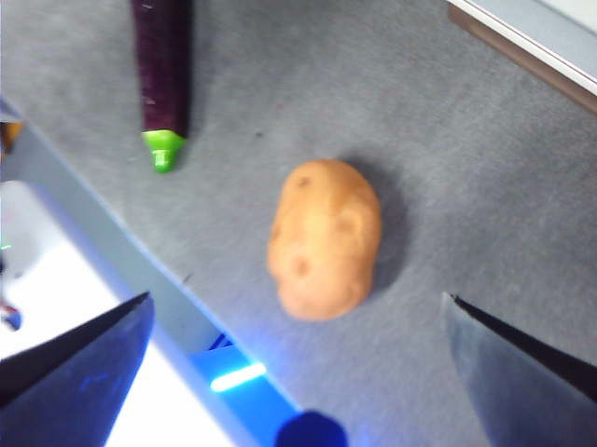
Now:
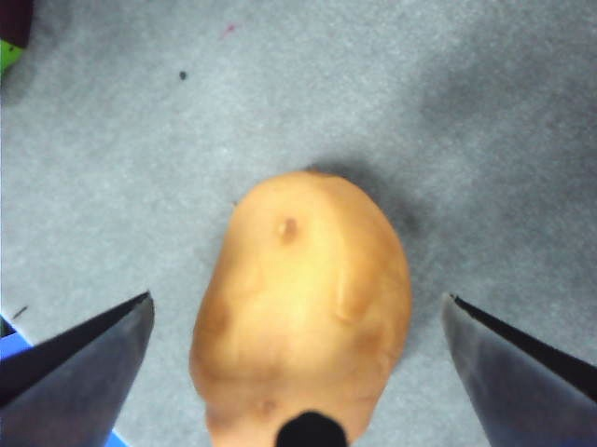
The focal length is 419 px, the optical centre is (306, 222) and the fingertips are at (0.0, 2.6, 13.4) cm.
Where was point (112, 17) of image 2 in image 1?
[224, 115]
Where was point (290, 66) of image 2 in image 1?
[311, 116]
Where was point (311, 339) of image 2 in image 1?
[315, 226]
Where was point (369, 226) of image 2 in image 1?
[344, 174]
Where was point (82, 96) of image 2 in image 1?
[213, 156]
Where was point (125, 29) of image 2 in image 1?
[230, 119]
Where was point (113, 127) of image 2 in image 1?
[228, 168]
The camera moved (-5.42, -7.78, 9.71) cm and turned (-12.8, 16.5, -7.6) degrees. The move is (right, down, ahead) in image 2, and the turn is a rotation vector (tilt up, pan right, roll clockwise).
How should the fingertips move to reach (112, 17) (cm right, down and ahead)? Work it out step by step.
Same point in image 1: (224, 115)
Lens distortion: small
With the camera's turn undone = (224, 115) rotated by (12.8, -16.5, 7.6) degrees = (97, -33)
Shift in y = -33 - 17 = -50 px
Pixels from centre = -33 - 222 = -255 px
Depth = (focal length · move down - pixels from centre · move ahead) / shift = (419 · (-7.78) - (-255) · 9.71) / (-50) = (-3259.82 - (-2476.05)) / (-50) = -783.77 / (-50) = 15.7 cm
Right of the camera = (x - centre x) · depth / focal length = (112 - 306) · 15.7 / 419 = -7.3 cm
Down from the camera = (y - centre y) · depth / focal length = (17 - 222) · 15.7 / 419 = -7.7 cm
From the fingertips = (right, down, depth) - fingertips = (-7.3, -7.7, 15.7) - (0.0, 2.6, 13.4) = (-7.3, -10.3, 2.3) cm
Between the fingers? no
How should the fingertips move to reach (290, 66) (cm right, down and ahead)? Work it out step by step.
Same point in image 1: (311, 116)
Lens distortion: small
With the camera's turn undone = (311, 116) rotated by (12.8, -16.5, 7.6) degrees = (205, -5)
Shift in x = 205 - 290 = -85 px
Pixels from centre = 205 - 306 = -101 px
Depth = (focal length · move right - pixels from centre · move ahead) / shift = (419 · (-5.42) - (-101) · 9.71) / (-85) = (-2270.98 - (-980.71)) / (-85) = -1290.27 / (-85) = 15.2 cm
Right of the camera = (x - centre x) · depth / focal length = (290 - 306) · 15.2 / 419 = -0.6 cm
Down from the camera = (y - centre y) · depth / focal length = (66 - 222) · 15.2 / 419 = -5.7 cm
From the fingertips = (right, down, depth) - fingertips = (-0.6, -5.7, 15.2) - (0.0, 2.6, 13.4) = (-0.6, -8.3, 1.8) cm
Between the fingers? no
